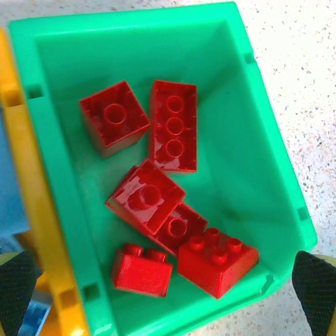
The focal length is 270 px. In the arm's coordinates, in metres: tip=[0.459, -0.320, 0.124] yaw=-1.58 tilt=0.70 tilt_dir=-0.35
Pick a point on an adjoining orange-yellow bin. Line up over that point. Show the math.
Adjoining orange-yellow bin: pixel (0, 77)
Where the gripper would land: (131, 245)
Error right in the image: about -0.067 m
Error up in the image: about 0.077 m
Image right, in the arm's axes = (cos(yaw), sin(yaw)) = (cos(-1.58), sin(-1.58)) = (-0.009, -1.000)
Image up, in the arm's axes = (-sin(yaw), cos(yaw)) = (1.000, -0.009)
Move = error right * image right + error up * image up = -0.067 * (-0.009, -1.000) + 0.077 * (1.000, -0.009) = (0.078, 0.066) m
Target = tip + move = (0.459, -0.320) + (0.078, 0.066) = (0.537, -0.254) m
Distance to move = sqrt(0.078^2 + 0.066^2) = 0.102 m
Lined up already (within 0.02 m)? 0.102 >= 0.02, so no
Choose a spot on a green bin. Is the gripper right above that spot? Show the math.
Green bin: pixel (266, 175)
Where the gripper would land: (131, 245)
Error right in the image: about 0.070 m
Error up in the image: about 0.041 m
Image right, in the arm's axes = (cos(yaw), sin(yaw)) = (cos(-1.58), sin(-1.58)) = (-0.009, -1.000)
Image up, in the arm's axes = (-sin(yaw), cos(yaw)) = (1.000, -0.009)
Move = error right * image right + error up * image up = 0.070 * (-0.009, -1.000) + 0.041 * (1.000, -0.009) = (0.040, -0.070) m
Target = tip + move = (0.459, -0.320) + (0.040, -0.070) = (0.499, -0.390) m
Distance to move = sqrt(0.040^2 + (-0.070)^2) = 0.081 m
Lined up (within 0.02 m)? 0.081 >= 0.02, so no
